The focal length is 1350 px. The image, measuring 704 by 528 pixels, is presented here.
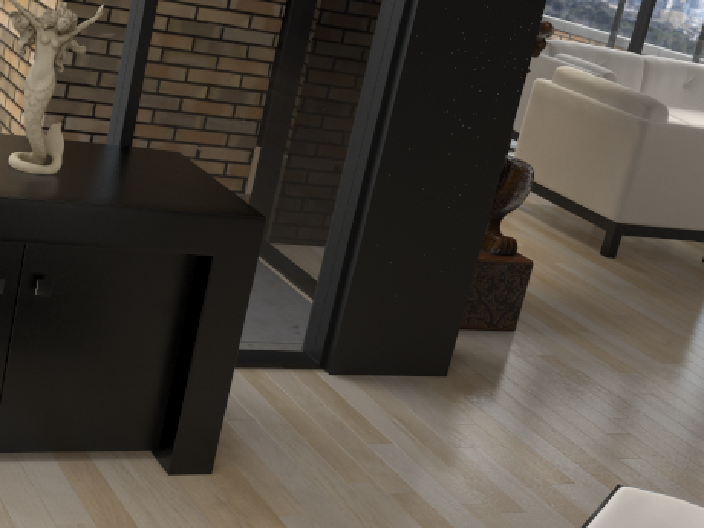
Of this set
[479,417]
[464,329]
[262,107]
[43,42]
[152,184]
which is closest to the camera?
[43,42]

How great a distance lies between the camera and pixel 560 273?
6.67 m

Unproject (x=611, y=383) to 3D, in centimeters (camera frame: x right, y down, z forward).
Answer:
(99, 46, 521)

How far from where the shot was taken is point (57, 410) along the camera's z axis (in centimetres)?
346

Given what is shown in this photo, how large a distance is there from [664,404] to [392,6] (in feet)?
6.15

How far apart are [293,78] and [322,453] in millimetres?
1180

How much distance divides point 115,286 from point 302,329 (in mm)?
1270

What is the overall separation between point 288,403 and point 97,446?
86 cm

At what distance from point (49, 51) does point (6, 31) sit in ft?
1.74

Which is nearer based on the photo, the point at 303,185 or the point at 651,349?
the point at 303,185

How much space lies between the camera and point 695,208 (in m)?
7.39

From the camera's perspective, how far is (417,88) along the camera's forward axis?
4365mm

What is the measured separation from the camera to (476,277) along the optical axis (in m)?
5.37

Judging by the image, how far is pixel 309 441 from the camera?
4.03m

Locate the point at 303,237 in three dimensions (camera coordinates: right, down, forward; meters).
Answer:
(-0.16, -0.09, 4.48)

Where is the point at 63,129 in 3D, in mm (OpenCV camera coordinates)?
(-849, -396, 3949)

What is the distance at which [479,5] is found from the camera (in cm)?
437

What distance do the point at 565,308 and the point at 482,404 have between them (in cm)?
153

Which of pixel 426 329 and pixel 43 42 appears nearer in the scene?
pixel 43 42

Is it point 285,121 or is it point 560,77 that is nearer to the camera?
point 285,121

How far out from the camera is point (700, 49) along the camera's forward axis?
10333mm

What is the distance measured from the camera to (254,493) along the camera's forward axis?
3.61m

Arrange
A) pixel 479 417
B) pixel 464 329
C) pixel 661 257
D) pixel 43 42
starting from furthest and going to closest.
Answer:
pixel 661 257 > pixel 464 329 > pixel 479 417 > pixel 43 42
